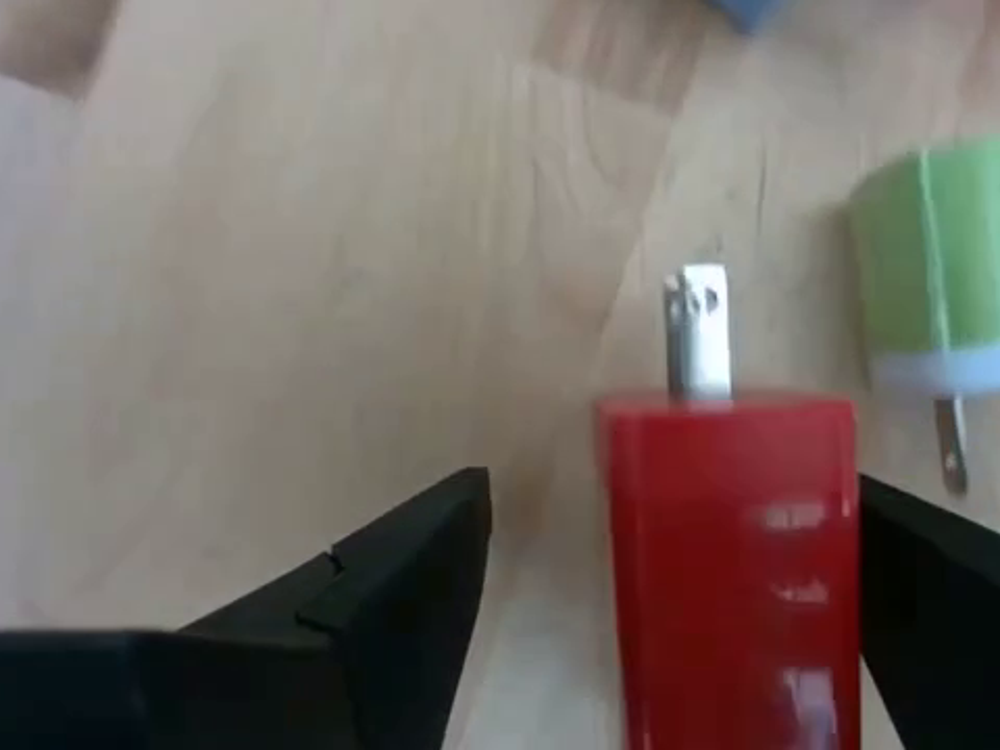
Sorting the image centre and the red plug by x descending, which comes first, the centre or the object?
the object
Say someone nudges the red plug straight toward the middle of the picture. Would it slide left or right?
left
